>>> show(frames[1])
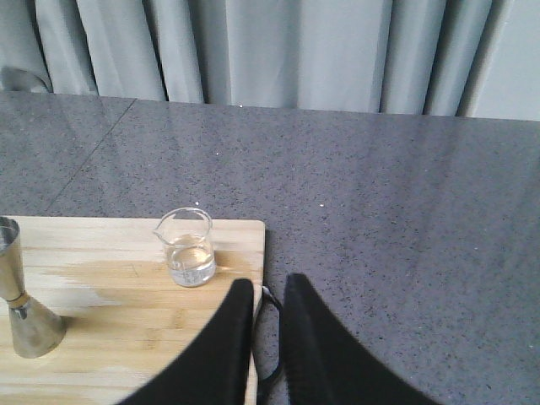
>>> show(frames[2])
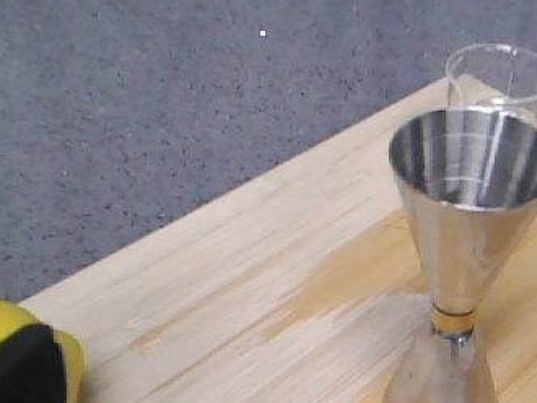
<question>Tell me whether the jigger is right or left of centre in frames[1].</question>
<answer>Left</answer>
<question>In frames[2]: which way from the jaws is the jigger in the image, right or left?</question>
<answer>Right</answer>
